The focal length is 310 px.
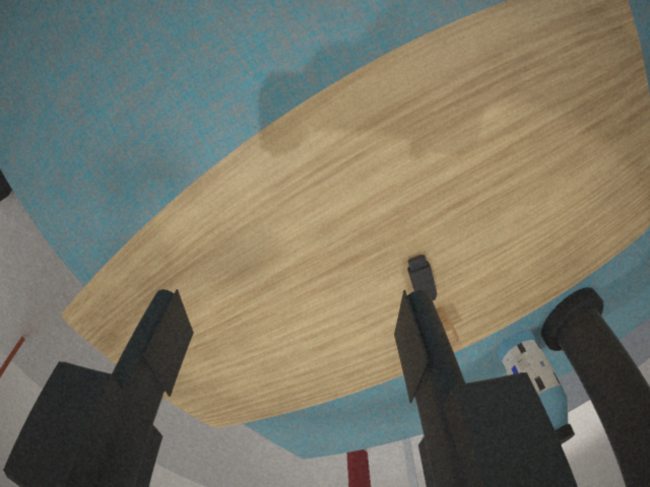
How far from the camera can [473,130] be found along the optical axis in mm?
176

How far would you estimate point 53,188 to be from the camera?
0.610 feet

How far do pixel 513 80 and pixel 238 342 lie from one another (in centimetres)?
31.7

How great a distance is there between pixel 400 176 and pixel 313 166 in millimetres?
57

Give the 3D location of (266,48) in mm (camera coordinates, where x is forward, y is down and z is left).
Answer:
(150, -113, 34)

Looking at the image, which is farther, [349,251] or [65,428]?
[349,251]

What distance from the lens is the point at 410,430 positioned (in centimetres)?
41.0

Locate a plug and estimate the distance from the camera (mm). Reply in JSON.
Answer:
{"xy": [421, 275], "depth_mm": 226}

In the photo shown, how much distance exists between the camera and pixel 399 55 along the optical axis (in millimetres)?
152

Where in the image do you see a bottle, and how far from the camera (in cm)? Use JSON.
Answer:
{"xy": [542, 376], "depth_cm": 23.3}

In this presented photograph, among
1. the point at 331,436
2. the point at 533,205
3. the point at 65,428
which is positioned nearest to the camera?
the point at 65,428

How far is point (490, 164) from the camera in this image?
0.188 meters

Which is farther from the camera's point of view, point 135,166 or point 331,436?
point 331,436

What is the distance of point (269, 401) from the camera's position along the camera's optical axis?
1.121 ft

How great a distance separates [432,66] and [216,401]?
0.421 metres

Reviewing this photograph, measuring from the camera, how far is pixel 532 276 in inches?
9.63

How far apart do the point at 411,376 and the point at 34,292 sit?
8.469 feet

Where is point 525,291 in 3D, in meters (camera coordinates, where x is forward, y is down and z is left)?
(0.255, 0.048, -0.198)

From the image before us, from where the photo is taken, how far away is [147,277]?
0.236 meters
